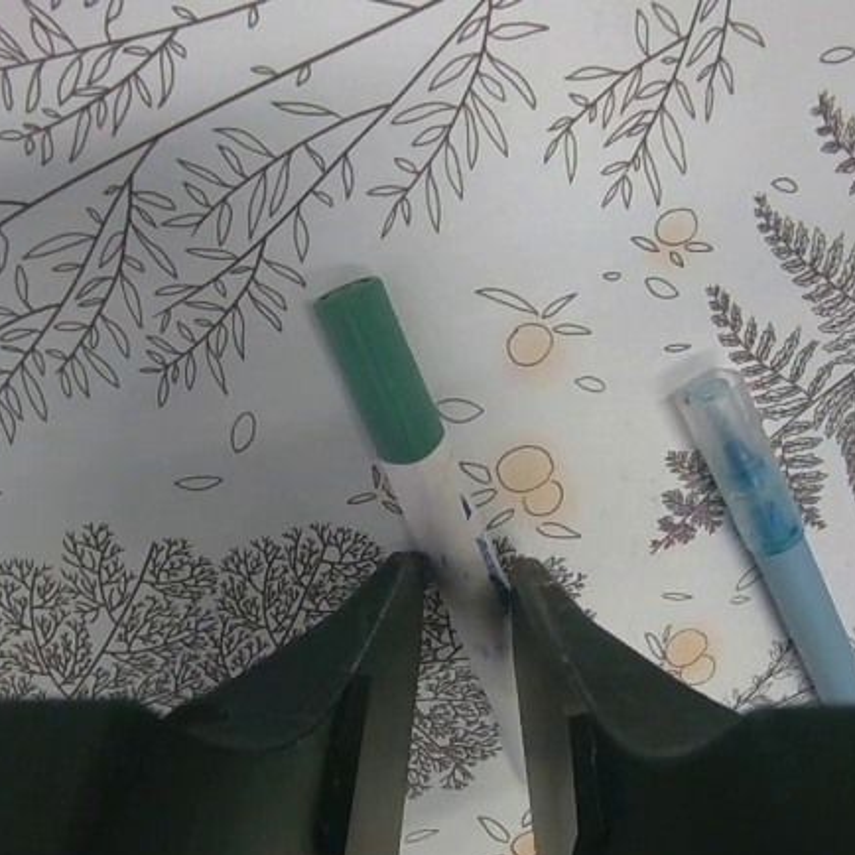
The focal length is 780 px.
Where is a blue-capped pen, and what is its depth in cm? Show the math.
Position in the image: (716, 404)
Opposite edges: (752, 553), (802, 530)
Size in pixels = √((802 - 752)² + (553 - 530)²) = 55 px
Physical size ≈ 1.1 cm
Depth = focal length · physical size / size in pixels = 780 · 1.1 / 55 = 15.6 cm
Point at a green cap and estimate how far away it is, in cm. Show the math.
Position in the image: (357, 320)
Opposite edges: (343, 285), (417, 459)
Size in pixels = √((417 - 343)² + (459 - 285)²) = 189 px
Physical size ≈ 3.3 cm
Depth = focal length · physical size / size in pixels = 780 · 3.3 / 189 = 13.6 cm
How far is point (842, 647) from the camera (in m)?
0.172
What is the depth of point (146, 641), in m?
0.146
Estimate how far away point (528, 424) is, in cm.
14.7
